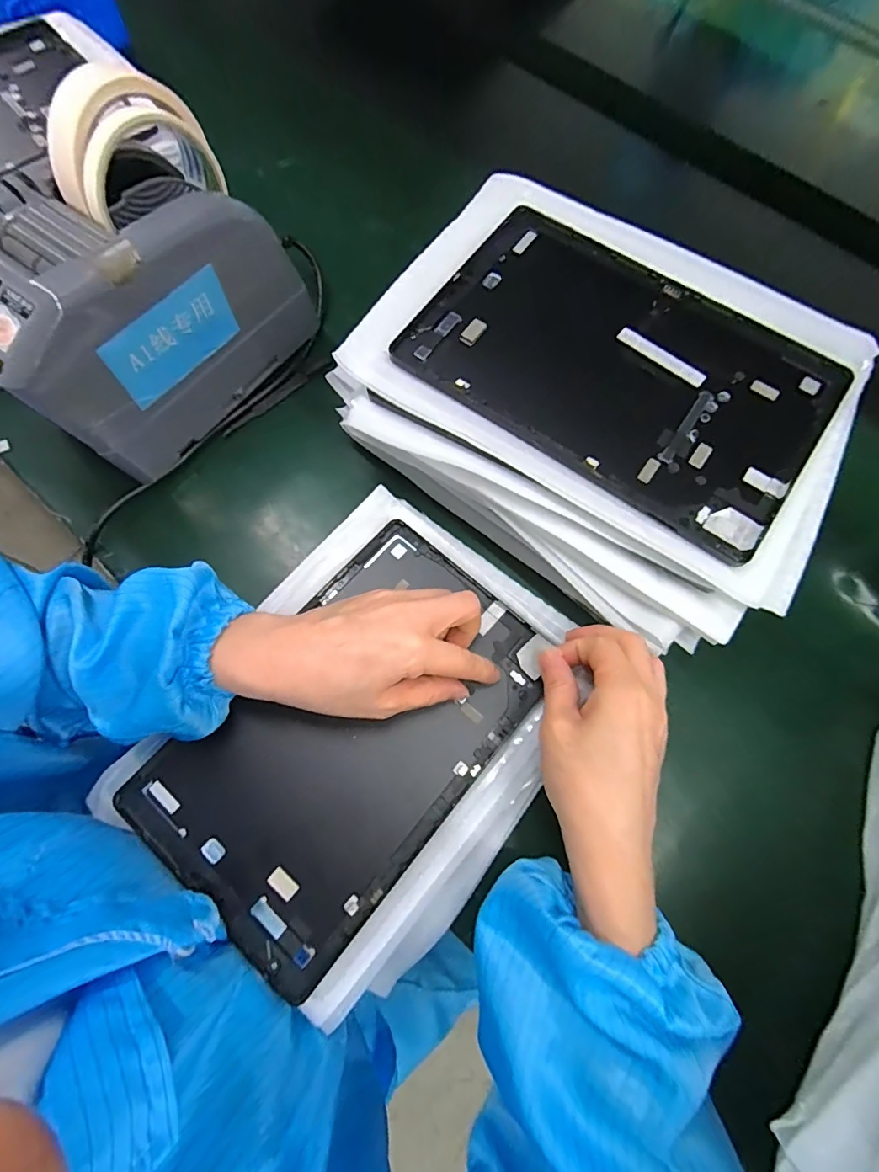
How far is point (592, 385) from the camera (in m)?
0.293
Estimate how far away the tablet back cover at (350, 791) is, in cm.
29.8
